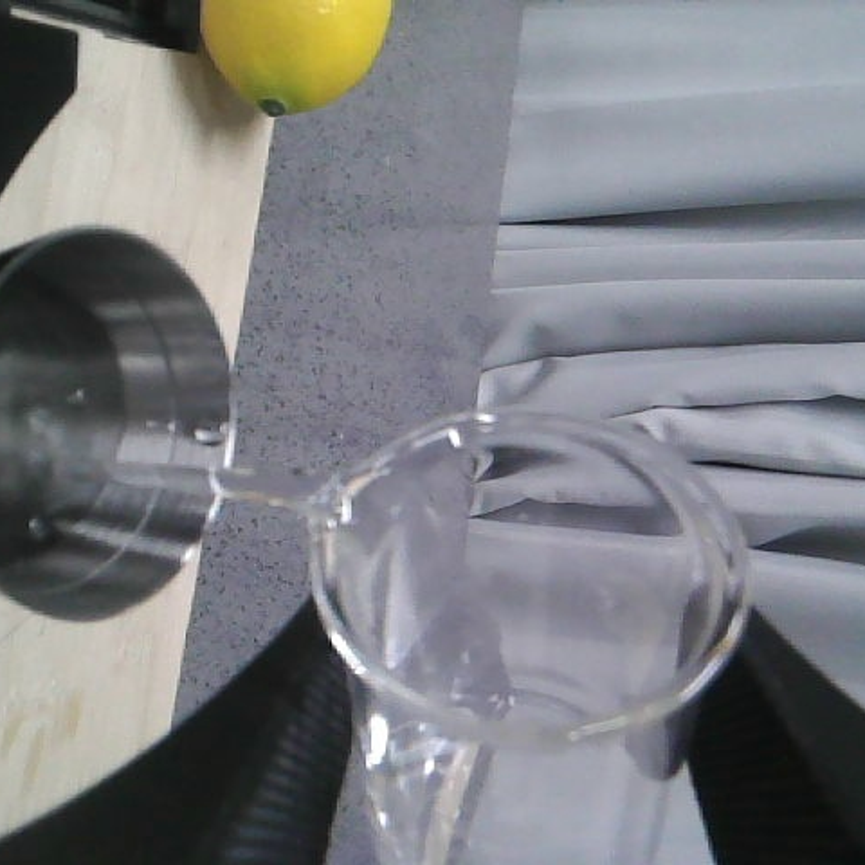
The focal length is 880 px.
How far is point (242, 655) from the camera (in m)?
0.38
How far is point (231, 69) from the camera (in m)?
0.29
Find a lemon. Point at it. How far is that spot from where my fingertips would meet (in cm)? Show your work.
Where the fingertips would meet: at (539, 652), depth ~ 11.7 cm
Lemon: at (289, 54), depth ~ 27.9 cm
Ahead = object depth - fingertip depth = 27.9 - 11.7 = 16.2 cm
Right of the fingertips ~ -7.7 cm
Down from the fingertips ~ -14.4 cm
Straight-line distance = sqrt(ahead**2 + right**2 + down**2) = sqrt(16.2**2 + (-7.7)**2 + (-14.4)**2) = 23.0 cm
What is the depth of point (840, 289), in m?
0.59
